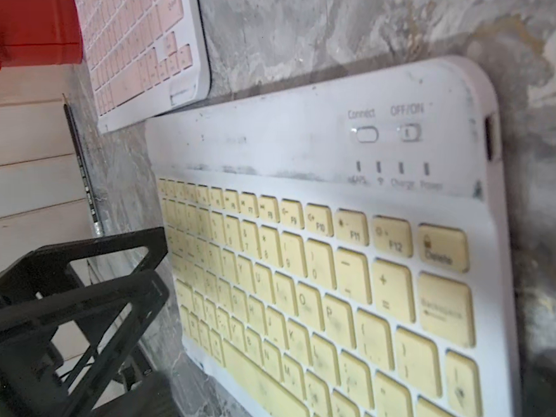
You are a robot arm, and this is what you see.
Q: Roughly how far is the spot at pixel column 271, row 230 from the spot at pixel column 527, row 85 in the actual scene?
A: 4.4 inches
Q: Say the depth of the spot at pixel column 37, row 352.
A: 7.7 inches
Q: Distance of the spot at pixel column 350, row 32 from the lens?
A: 4.5 inches
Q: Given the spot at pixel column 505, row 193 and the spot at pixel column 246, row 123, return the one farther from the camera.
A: The spot at pixel column 246, row 123
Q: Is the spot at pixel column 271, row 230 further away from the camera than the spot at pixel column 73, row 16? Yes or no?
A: No
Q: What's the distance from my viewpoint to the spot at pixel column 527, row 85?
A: 2.9 inches
